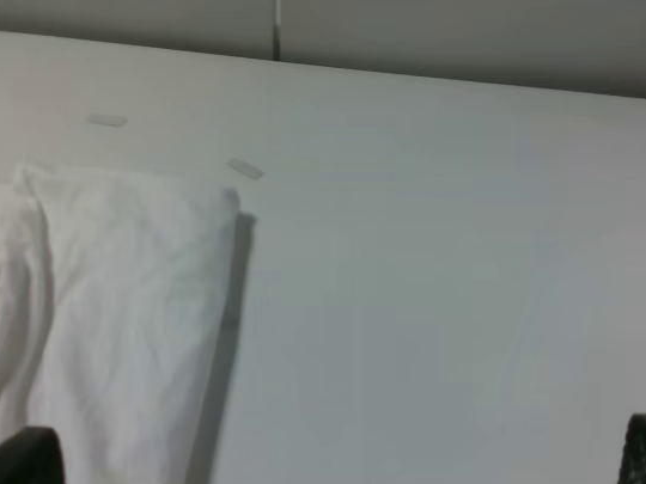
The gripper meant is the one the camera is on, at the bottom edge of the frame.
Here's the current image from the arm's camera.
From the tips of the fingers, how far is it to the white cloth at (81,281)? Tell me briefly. 13.0 in, roughly.
